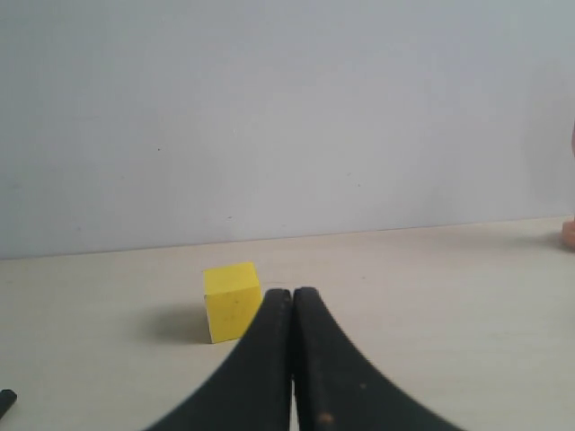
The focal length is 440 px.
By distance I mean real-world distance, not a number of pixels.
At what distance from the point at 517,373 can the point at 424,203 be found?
36.1 cm

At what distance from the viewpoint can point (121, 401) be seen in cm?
37.3

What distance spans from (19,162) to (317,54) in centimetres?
45.9

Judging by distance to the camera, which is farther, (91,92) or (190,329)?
(91,92)

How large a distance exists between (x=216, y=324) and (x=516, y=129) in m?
0.538

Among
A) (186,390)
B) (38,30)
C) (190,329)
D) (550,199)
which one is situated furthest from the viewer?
(550,199)

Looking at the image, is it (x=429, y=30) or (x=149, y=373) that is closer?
(x=149, y=373)

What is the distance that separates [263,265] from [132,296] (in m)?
0.173

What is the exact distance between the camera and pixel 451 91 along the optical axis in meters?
0.659

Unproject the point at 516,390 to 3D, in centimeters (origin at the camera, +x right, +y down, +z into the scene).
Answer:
(18.5, 15.5, 36.0)

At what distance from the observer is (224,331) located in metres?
0.441

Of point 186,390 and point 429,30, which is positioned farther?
point 429,30

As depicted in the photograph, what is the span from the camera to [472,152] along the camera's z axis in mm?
692

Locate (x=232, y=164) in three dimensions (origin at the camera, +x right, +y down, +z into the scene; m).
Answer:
(-0.082, -0.050, 0.672)

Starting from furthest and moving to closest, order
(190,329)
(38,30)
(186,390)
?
(38,30), (190,329), (186,390)

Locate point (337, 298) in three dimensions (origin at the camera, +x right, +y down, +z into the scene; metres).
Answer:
(0.059, 0.117, 0.512)

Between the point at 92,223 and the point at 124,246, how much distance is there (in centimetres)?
5.9

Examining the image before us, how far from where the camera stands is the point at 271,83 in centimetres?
63.9

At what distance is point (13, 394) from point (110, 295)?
0.619ft

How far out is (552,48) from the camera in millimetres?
651

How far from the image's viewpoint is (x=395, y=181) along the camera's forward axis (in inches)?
27.46

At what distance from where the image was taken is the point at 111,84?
24.52 inches

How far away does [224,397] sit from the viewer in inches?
2.74
